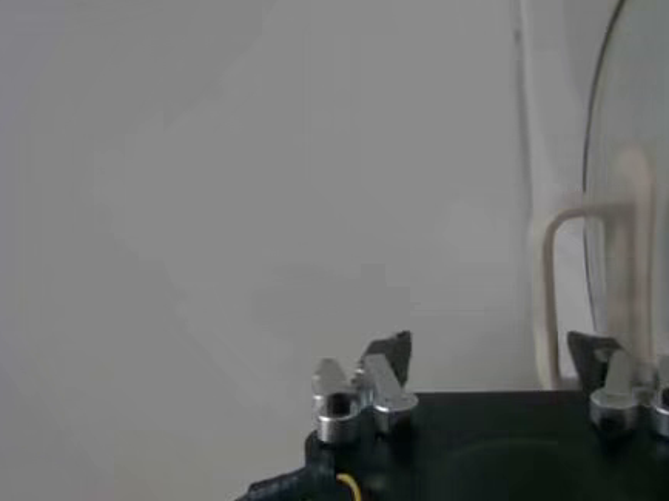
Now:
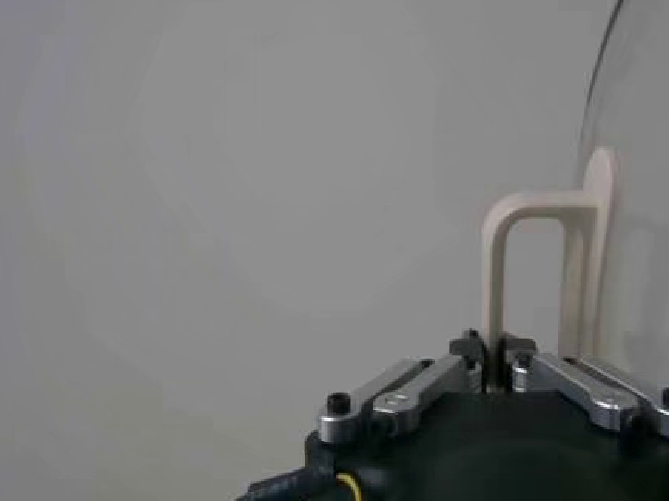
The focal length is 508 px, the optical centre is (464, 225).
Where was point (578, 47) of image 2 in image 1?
[214, 8]
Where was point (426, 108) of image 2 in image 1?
[81, 100]
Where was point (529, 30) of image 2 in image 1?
[159, 0]
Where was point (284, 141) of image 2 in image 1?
out of view
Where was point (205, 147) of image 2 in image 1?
out of view
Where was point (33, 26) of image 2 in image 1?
out of view
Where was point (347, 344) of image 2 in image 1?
[85, 365]
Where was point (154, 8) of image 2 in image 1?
out of view
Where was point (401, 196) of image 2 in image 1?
[87, 195]
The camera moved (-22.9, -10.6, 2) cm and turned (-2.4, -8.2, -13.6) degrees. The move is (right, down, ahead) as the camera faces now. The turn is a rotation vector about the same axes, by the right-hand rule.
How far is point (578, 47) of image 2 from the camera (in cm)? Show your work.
Match in image 1: (214, 8)
Lens distortion: small
Corrected for the turn = (214, 8) rotated by (2.4, 8.2, 13.6) degrees = (352, -49)
Disparity in x = 352 - 578 = -226 px
Pixels from centre = 352 - 464 = -112 px
Depth = (focal length * move right - pixels from centre * move ahead) / disparity = (508 * (-22.9) - (-112) * 2) / (-226) = (-11633.2 - (-224)) / (-226) = -11409.2 / (-226) = 50.5 cm
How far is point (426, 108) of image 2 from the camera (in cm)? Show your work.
Match in image 1: (81, 100)
Lens distortion: small
Corrected for the turn = (81, 100) rotated by (2.4, 8.2, 13.6) degrees = (218, 16)
Disparity in x = 218 - 426 = -208 px
Pixels from centre = 218 - 464 = -246 px
Depth = (focal length * move right - pixels from centre * move ahead) / disparity = (508 * (-22.9) - (-246) * 2) / (-208) = (-11633.2 - (-492)) / (-208) = -11141.2 / (-208) = 53.6 cm
